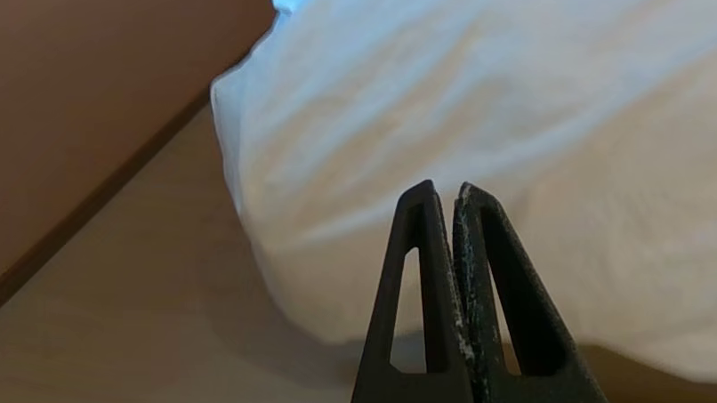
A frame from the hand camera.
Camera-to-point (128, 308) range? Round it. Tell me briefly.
Along the camera's viewing axis, point (128, 308) is 109 centimetres out.
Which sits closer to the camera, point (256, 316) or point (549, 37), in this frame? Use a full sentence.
Of point (256, 316) and point (549, 37), the one in front from the camera's view is point (549, 37).
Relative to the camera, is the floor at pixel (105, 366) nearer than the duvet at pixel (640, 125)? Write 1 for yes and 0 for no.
0
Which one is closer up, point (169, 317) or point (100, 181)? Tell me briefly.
Depth-wise, of point (169, 317) and point (100, 181), the nearer is point (169, 317).
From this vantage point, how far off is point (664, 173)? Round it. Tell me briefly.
The depth at point (664, 173) is 48 centimetres.
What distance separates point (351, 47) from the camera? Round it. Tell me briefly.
The depth of point (351, 47) is 59 centimetres.
